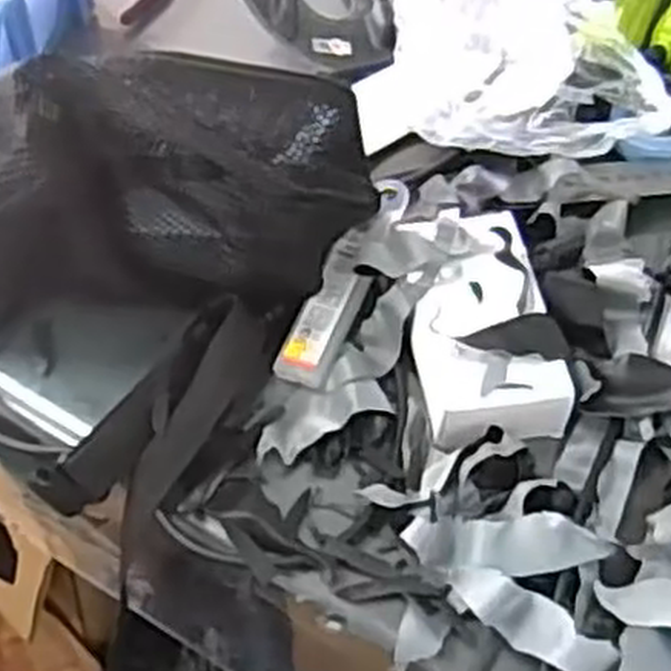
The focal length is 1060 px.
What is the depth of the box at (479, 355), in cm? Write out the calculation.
Edges: (467, 215), (517, 444)
Real size ~ 11.4 cm
Size in pixels = sqrt((517 - 467)**2 + (444 - 215)**2) = 234 px
Depth = focal length * real size / size in pixels = 1060 * 11.4 / 234 = 51.6 cm
